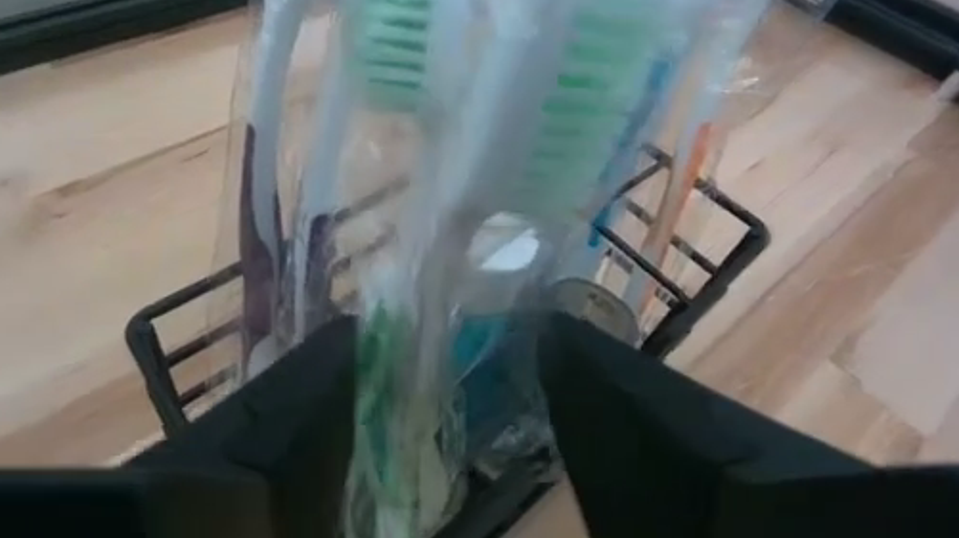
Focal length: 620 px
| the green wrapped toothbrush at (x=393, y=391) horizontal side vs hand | left |
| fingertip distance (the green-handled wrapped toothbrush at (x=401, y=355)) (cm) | 1.6 |
